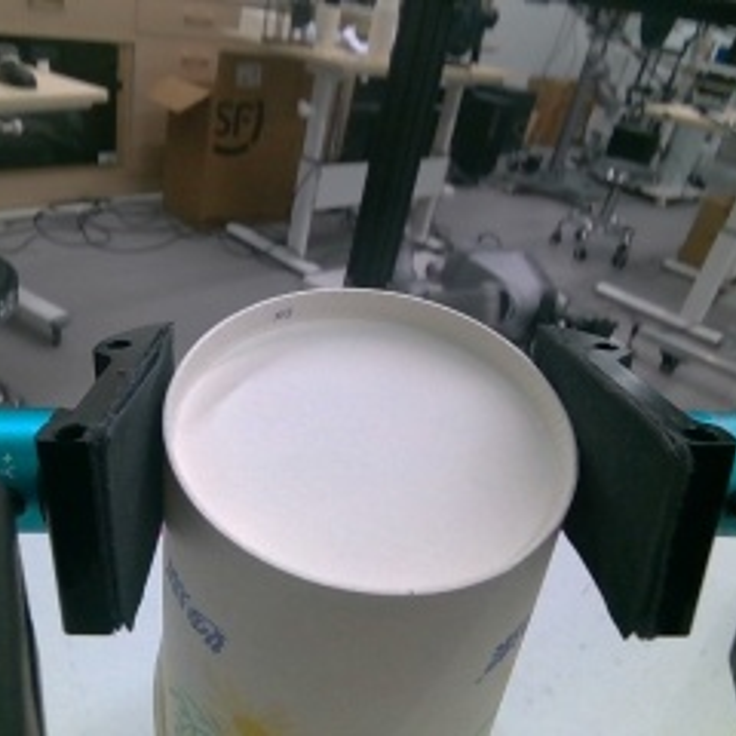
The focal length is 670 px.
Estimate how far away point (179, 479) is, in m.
0.08
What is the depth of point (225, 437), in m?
0.09
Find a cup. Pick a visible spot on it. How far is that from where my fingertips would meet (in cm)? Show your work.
Where the fingertips would meet: pixel (355, 404), depth: about 11.2 cm
Cup: pixel (366, 415), depth: about 8.9 cm
Ahead = object depth - fingertip depth = 8.9 - 11.2 = -2.3 cm
Right of the fingertips: about -0.1 cm
Down from the fingertips: about 0.0 cm
Total distance = sqrt(ahead^2 + right^2 + down^2) = sqrt((-2.3)^2 + (-0.1)^2 + 0.0^2) = 2.3 cm
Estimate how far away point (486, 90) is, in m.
3.70
